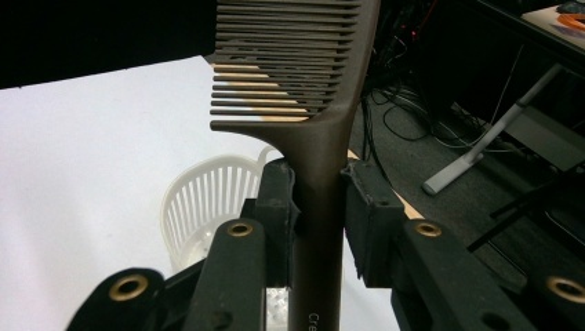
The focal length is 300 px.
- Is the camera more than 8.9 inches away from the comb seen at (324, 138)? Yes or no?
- no
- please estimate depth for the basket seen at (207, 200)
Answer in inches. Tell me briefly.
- The camera is 10.4 inches from the basket seen at (207, 200).
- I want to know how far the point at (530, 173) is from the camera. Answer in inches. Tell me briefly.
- It's about 62.5 inches away.
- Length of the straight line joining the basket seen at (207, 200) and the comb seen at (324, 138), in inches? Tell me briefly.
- I'd say 7.7 inches.
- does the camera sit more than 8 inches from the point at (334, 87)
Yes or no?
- no
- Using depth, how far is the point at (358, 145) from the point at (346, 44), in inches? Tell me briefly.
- Roughly 55.3 inches.
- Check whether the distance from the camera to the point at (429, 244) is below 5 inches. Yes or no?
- yes
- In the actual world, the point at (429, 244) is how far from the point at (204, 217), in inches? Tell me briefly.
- Around 9.6 inches, point to point.
